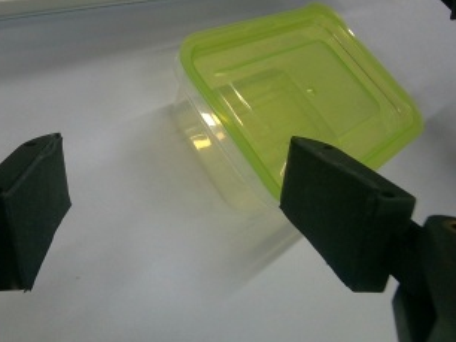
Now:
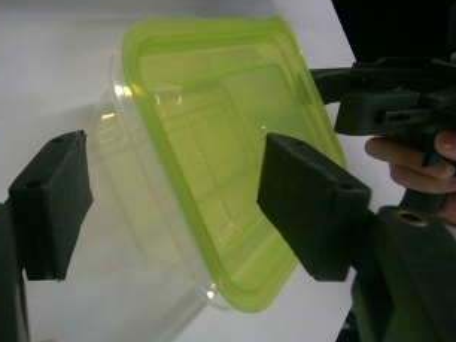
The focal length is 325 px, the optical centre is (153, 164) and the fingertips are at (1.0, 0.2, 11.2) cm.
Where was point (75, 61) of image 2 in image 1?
[154, 78]
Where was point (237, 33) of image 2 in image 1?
[275, 25]
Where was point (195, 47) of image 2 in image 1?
[239, 44]
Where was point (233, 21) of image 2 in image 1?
[268, 18]
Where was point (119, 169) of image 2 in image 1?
[200, 144]
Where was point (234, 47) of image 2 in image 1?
[276, 36]
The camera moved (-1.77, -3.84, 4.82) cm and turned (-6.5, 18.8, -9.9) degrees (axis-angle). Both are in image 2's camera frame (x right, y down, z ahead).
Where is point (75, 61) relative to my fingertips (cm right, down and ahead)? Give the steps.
In image 1: (154, 78)
Lens distortion: small
With the camera's turn undone = (154, 78) rotated by (6.5, -18.8, 9.9) degrees = (62, 24)
Parallax in y = 24 - 61 = -37 px
Pixels from centre = 24 - 164 = -140 px
Depth = (focal length * move down - pixels from centre * move ahead) / parallax = (325 * (-3.84) - (-140) * 4.82) / (-37) = (-1248 - (-674.8)) / (-37) = -573.2 / (-37) = 15.5 cm
Right of the camera = (x - centre x) * depth / focal length = (75 - 153) * 15.5 / 325 = -3.7 cm
Down from the camera = (y - centre y) * depth / focal length = (61 - 164) * 15.5 / 325 = -4.9 cm
From the fingertips = (right, down, depth) - fingertips = (-3.7, -4.9, 15.5) - (1.0, 0.2, 11.2) = (-4.7, -5.1, 4.3) cm
Between the fingers? no
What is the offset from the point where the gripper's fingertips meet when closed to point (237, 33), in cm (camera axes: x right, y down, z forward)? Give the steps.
In image 1: (275, 25)
Lens distortion: small
With the camera's turn undone = (275, 25) rotated by (6.5, -18.8, 9.9) degrees = (191, 6)
Parallax in x = 191 - 237 = -46 px
Pixels from centre = 191 - 153 = 38 px
Depth = (focal length * move right - pixels from centre * move ahead) / parallax = (325 * (-1.77) - 38 * 4.82) / (-46) = (-575.25 - 183.16) / (-46) = -758.41 / (-46) = 16.5 cm
Right of the camera = (x - centre x) * depth / focal length = (237 - 153) * 16.5 / 325 = 4.3 cm
Down from the camera = (y - centre y) * depth / focal length = (33 - 164) * 16.5 / 325 = -6.7 cm
From the fingertips = (right, down, depth) - fingertips = (4.3, -6.7, 16.5) - (1.0, 0.2, 11.2) = (3.3, -6.9, 5.3) cm
Between the fingers? no
